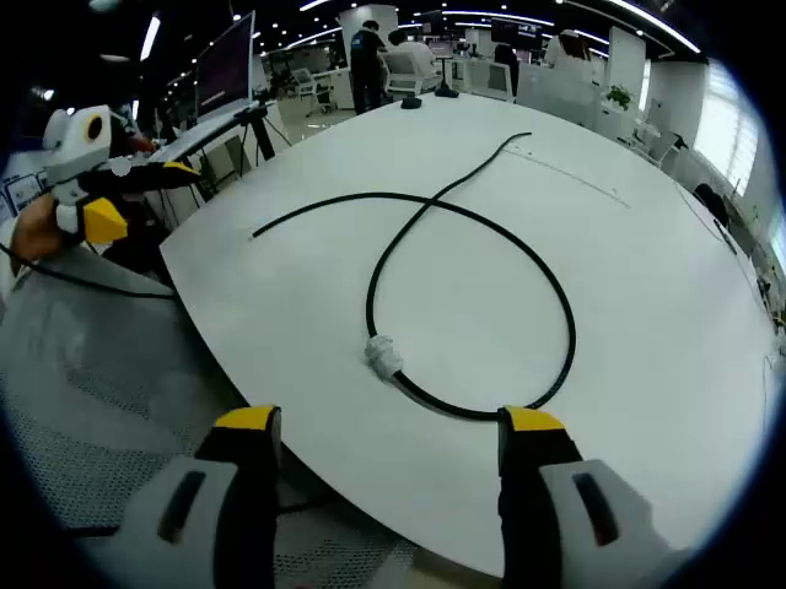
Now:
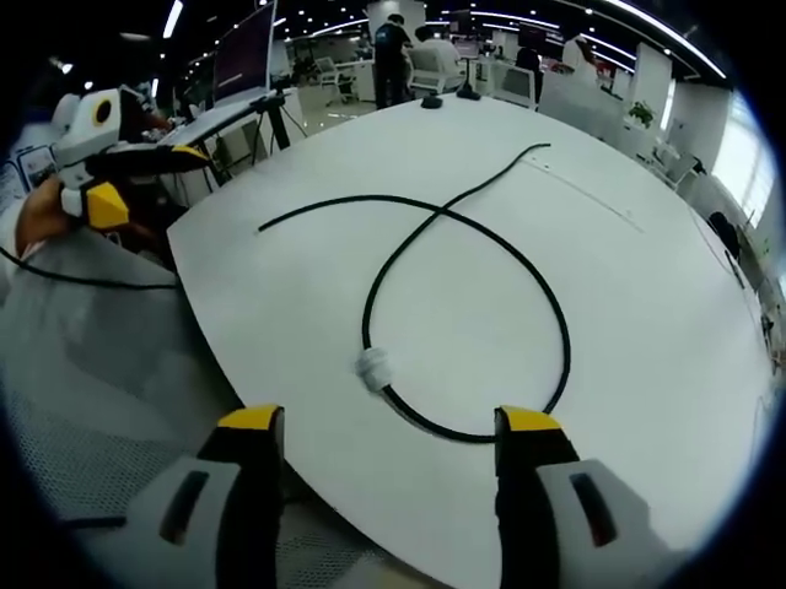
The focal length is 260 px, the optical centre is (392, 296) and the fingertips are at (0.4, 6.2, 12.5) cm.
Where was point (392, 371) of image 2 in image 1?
[401, 356]
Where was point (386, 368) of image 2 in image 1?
[394, 354]
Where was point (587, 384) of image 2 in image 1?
[594, 360]
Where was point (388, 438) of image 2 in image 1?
[404, 425]
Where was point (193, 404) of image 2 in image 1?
[198, 414]
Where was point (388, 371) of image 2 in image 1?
[397, 356]
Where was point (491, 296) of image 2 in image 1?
[491, 279]
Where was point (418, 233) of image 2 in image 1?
[411, 225]
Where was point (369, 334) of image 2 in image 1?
[373, 322]
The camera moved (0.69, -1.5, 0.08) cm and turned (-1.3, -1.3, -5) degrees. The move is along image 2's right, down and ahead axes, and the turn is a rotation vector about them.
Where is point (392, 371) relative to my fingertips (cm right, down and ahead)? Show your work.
In image 1: (401, 356)
Lens distortion: too large to triangulate
Estimated depth ≈ 20.1 cm
Right of the camera ≈ 0.0 cm
Down from the camera ≈ 6.0 cm
Offset = (right, down, depth) − fingertips = (0.0, 6.0, 20.1) − (0.4, 6.2, 12.5) = (-0.4, -0.2, 7.6) cm
If I closed now, would that point be between the fingertips? no
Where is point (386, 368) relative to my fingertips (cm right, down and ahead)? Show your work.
In image 1: (394, 354)
Lens distortion: too large to triangulate
Estimated depth ≈ 19.2 cm
Right of the camera ≈ -0.5 cm
Down from the camera ≈ 5.5 cm
Offset = (right, down, depth) − fingertips = (-0.5, 5.5, 19.2) − (0.4, 6.2, 12.5) = (-0.9, -0.7, 6.7) cm
If I closed now, would that point be between the fingertips? no
